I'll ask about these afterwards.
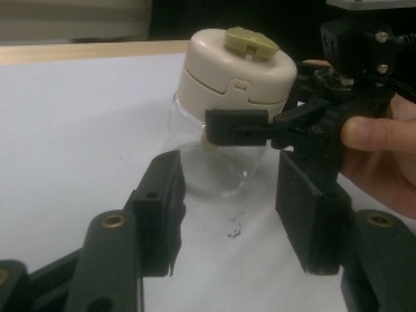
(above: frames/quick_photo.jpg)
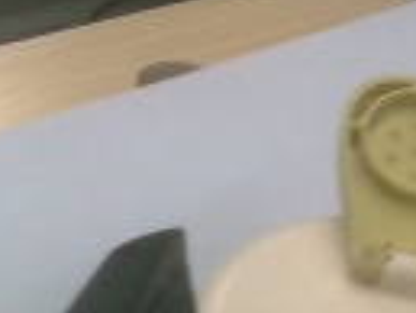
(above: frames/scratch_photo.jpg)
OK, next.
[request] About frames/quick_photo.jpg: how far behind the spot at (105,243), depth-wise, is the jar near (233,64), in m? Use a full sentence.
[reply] Along the optical axis, the jar near (233,64) is offset behind the spot at (105,243) by 0.108 metres.
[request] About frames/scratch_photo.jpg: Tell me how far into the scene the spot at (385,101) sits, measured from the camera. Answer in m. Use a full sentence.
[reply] The camera sees the spot at (385,101) at a depth of 0.161 metres.
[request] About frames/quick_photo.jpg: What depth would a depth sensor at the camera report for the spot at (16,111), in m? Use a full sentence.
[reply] The range from the camera to the spot at (16,111) is 0.254 metres.
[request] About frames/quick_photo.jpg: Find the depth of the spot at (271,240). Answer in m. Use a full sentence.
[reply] The camera's distance to the spot at (271,240) comes out to 0.221 metres.
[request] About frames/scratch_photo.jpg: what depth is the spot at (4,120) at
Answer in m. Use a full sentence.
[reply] Looking through the camera, the spot at (4,120) is about 0.398 metres away.
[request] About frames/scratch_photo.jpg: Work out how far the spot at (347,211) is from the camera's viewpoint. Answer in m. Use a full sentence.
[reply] The distance between the lens and the spot at (347,211) is 0.151 metres.
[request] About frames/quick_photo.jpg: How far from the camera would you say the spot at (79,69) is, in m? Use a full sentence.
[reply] The spot at (79,69) is at a depth of 0.346 metres.
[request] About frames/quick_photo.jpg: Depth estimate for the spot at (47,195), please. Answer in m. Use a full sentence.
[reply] Along the camera's viewing axis, the spot at (47,195) is 0.196 metres out.
